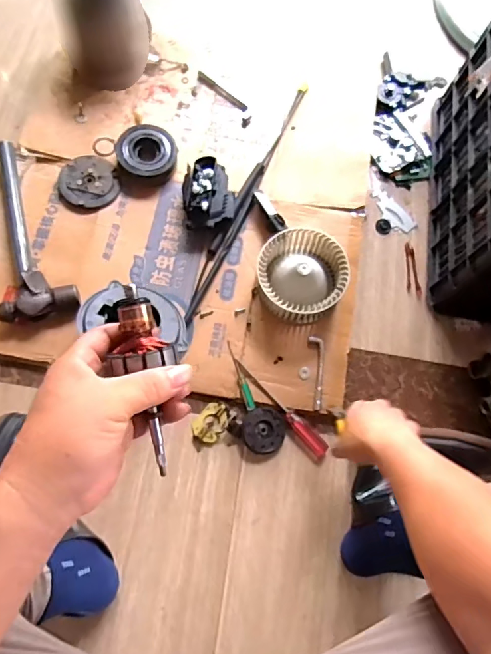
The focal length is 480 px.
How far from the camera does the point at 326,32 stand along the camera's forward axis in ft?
3.289

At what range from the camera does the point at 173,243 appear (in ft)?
2.722

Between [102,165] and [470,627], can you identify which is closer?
[470,627]

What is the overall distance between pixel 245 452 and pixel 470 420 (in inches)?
15.02

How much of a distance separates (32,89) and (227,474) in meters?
0.808

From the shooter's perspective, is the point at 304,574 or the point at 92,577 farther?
the point at 304,574

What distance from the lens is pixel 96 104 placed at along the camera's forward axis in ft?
2.984

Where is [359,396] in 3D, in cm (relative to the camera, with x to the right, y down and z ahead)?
(19.0, 11.5, 78.9)

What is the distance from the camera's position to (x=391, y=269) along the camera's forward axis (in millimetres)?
866

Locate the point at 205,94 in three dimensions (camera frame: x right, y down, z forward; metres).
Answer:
(-0.080, -0.459, 0.936)

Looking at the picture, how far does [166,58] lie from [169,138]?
22.1cm

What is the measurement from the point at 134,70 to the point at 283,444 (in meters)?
0.764

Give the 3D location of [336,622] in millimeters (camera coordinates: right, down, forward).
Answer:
(131, 422, 684)

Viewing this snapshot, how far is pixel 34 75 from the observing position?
36.70 inches

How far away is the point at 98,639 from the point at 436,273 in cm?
77.8

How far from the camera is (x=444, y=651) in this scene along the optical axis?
348 mm

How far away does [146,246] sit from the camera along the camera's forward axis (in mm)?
824

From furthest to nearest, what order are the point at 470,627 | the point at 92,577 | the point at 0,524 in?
1. the point at 92,577
2. the point at 470,627
3. the point at 0,524

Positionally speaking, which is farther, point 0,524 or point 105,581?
point 105,581

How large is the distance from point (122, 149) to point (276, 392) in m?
0.501

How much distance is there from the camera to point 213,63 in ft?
3.145

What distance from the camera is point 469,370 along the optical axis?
2.711 feet

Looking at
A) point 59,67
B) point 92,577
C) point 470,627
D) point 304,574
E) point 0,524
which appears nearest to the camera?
point 0,524
